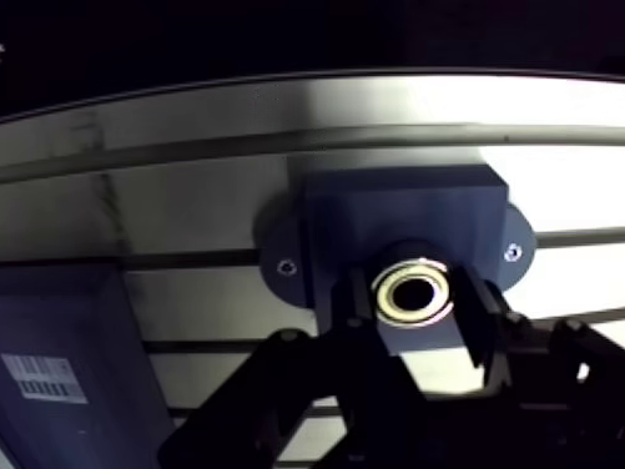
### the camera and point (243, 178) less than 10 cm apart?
no

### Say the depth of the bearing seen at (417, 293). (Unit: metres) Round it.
approx. 0.18 m

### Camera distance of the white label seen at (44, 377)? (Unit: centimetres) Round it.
approx. 24 cm

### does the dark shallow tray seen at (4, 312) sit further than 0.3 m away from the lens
no

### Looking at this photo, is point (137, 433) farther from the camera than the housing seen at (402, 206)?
yes

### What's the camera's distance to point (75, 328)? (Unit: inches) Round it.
approx. 9 in

